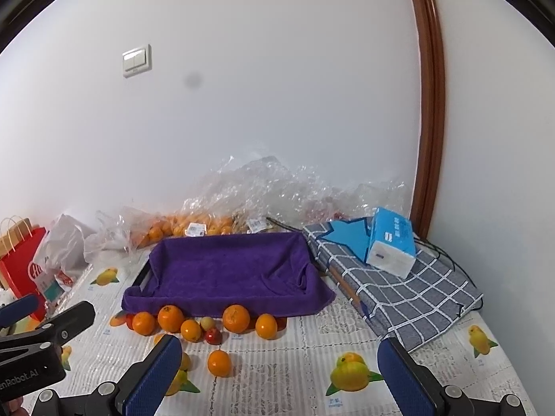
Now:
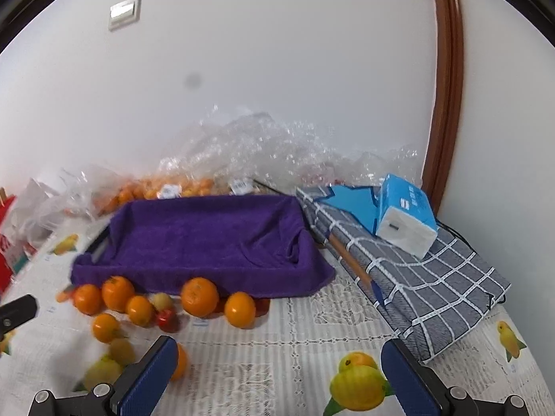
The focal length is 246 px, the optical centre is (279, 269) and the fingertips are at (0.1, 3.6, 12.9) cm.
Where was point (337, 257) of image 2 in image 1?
[336, 283]
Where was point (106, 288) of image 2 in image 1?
[161, 314]
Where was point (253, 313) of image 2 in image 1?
[275, 328]
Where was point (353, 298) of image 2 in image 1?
[348, 314]
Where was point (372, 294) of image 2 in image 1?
[361, 310]
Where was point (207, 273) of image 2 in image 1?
[240, 301]
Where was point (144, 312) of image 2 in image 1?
[194, 331]
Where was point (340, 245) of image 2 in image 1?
[337, 274]
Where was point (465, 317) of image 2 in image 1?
[436, 324]
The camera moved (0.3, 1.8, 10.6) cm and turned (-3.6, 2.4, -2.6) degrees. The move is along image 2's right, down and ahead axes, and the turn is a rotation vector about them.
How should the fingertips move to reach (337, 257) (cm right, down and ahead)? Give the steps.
In image 1: (336, 283)
Lens distortion: small
With the camera's turn undone = (336, 283) rotated by (3.6, -2.4, 2.6) degrees = (325, 270)
Parallax in y = 270 - 257 = 13 px
Pixels from centre = 270 - 269 = 1 px
Depth = (focal length × move down - pixels from centre × move ahead) / parallax = (246 × 1.8 - 1 × 10.6) / 13 = (442.8 - 10.6) / 13 = 432.2 / 13 = 33.2 cm
Right of the camera ≈ 8.0 cm
Down from the camera ≈ -1.7 cm
From the fingertips = (right, down, depth) - fingertips = (8.0, -1.7, 33.2) - (0.1, 3.6, 12.9) = (7.9, -5.3, 20.3) cm
Between the fingers? no
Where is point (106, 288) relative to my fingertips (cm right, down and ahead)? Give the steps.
In image 1: (161, 314)
Lens distortion: too large to triangulate
Depth ≈ 23.4 cm
Right of the camera ≈ -20.3 cm
Down from the camera ≈ 2.1 cm
From the fingertips = (right, down, depth) - fingertips = (-20.3, 2.1, 23.4) - (0.1, 3.6, 12.9) = (-20.4, -1.5, 10.5) cm
Between the fingers? no
